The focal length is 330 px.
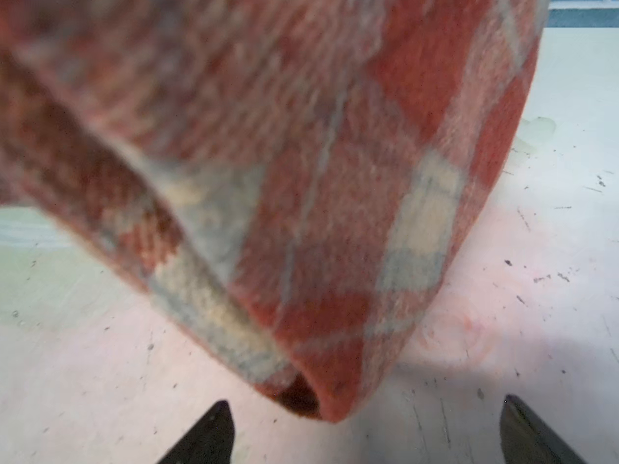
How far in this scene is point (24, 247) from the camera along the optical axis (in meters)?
0.251

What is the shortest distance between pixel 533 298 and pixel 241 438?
0.486 feet

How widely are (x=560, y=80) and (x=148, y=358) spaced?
0.337 metres

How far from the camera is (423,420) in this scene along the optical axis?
0.134 metres

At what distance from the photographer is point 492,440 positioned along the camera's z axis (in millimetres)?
123

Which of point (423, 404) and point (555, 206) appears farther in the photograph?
point (555, 206)

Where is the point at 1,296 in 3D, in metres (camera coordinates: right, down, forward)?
(-0.180, 0.035, 0.230)

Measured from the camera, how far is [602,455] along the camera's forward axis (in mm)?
111

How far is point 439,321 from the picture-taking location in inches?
6.10

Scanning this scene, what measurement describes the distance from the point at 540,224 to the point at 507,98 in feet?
0.354

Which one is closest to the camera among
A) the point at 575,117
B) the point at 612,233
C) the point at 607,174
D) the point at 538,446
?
the point at 538,446

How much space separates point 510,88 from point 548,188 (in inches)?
4.79

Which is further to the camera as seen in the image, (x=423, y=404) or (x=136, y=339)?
(x=136, y=339)

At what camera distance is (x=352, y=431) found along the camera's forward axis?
139 millimetres

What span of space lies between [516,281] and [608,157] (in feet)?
0.377

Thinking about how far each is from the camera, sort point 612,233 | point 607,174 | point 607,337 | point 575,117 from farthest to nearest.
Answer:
point 575,117, point 607,174, point 612,233, point 607,337

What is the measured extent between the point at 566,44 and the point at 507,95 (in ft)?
0.869

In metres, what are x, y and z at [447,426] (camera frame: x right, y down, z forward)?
(0.057, 0.075, 0.130)

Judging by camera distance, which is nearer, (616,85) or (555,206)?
(555,206)

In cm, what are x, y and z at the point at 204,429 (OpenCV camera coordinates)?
(-2.5, 4.6, 8.7)

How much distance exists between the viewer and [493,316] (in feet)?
0.491

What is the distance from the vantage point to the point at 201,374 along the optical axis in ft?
0.558

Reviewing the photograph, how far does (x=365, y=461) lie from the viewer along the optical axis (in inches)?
5.19
